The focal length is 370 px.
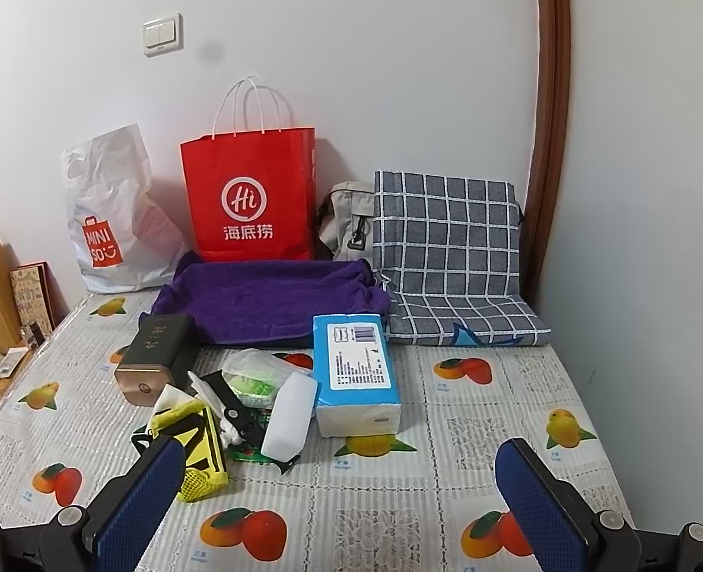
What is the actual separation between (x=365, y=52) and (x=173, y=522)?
0.806 m

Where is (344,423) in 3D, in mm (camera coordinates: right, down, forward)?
(-7, 144, 366)

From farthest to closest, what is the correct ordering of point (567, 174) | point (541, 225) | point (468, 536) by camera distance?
point (541, 225)
point (567, 174)
point (468, 536)

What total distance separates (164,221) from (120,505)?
67.5 cm

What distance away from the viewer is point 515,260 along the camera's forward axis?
0.623 m

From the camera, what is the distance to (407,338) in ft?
1.672

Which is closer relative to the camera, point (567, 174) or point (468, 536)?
point (468, 536)

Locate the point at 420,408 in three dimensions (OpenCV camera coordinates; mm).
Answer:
(85, 146, 420)

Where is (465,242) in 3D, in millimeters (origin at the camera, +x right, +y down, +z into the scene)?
(201, -80, 621)

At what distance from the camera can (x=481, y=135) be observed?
706 millimetres

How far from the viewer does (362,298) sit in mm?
570

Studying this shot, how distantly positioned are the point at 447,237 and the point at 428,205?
63mm

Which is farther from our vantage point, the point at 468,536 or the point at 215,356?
the point at 215,356

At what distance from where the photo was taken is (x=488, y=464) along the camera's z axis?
1.119 ft

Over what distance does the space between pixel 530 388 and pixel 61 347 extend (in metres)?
0.765

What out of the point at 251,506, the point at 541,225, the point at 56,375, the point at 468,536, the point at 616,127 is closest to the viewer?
the point at 468,536

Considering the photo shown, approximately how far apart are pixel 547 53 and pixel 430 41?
252 millimetres

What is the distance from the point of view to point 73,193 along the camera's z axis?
1.692 ft

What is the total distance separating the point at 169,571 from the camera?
0.728ft

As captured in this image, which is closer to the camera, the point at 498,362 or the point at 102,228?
the point at 498,362

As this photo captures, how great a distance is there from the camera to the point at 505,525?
0.904 feet

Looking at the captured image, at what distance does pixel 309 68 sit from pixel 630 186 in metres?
0.622

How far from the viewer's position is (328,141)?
711 mm
